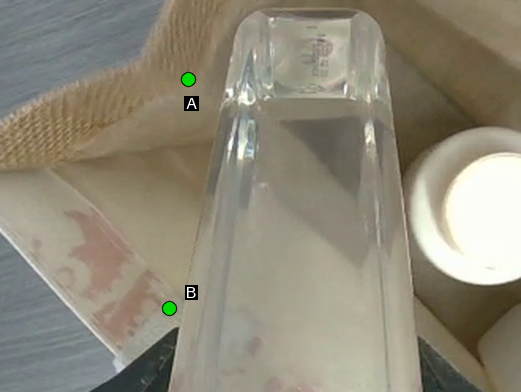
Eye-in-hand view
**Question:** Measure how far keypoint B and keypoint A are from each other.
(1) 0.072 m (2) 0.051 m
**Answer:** 1

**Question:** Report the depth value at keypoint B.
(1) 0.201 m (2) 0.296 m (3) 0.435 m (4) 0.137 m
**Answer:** 1

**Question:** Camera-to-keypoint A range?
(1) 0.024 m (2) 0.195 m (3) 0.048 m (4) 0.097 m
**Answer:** 2

